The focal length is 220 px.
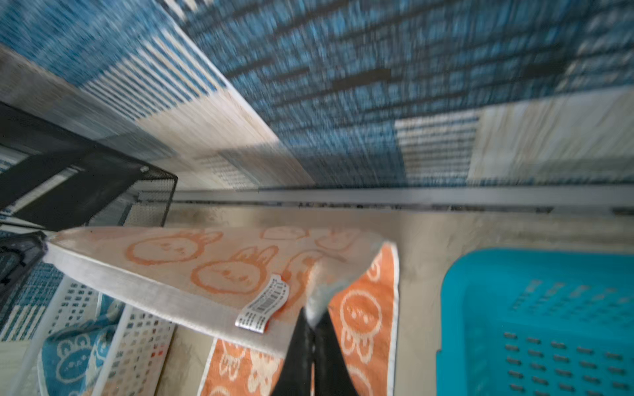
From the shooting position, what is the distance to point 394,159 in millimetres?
273

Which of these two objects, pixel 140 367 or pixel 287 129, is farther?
pixel 140 367

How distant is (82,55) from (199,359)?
39.2 cm

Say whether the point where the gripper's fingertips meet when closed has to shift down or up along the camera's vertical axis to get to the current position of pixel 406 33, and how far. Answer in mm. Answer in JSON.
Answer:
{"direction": "up", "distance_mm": 150}

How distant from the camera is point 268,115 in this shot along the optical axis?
0.826 feet

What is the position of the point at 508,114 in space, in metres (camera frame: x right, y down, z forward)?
(0.161, -0.062, 0.184)

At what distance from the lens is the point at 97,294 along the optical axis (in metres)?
0.47

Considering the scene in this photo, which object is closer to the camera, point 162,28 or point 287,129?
point 162,28

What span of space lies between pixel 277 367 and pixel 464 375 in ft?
0.76

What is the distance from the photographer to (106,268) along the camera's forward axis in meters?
0.15

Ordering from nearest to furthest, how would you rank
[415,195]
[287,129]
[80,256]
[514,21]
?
[514,21] < [80,256] < [287,129] < [415,195]

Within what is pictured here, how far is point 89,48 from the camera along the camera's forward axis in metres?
0.21

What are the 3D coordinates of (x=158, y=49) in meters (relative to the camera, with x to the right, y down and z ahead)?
(-0.140, -0.123, 0.200)

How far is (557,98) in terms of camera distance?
0.537ft

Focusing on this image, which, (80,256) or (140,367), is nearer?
(80,256)

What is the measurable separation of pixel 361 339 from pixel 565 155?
26.5cm

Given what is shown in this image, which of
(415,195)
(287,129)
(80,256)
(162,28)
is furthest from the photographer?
(415,195)

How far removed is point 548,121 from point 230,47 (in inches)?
10.50

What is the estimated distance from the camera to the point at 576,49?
13.5cm

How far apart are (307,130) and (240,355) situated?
301 mm

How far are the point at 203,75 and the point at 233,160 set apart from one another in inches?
6.44

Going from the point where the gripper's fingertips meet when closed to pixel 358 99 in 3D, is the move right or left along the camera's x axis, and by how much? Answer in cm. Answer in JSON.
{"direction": "right", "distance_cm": 4.2}

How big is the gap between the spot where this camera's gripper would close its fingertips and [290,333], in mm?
10

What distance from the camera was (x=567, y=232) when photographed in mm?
209

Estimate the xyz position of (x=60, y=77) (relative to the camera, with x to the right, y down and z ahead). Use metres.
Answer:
(-0.304, -0.132, 0.267)

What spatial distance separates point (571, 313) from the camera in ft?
0.55

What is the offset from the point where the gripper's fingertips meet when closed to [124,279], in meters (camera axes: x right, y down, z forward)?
(-0.117, -0.001, 0.045)
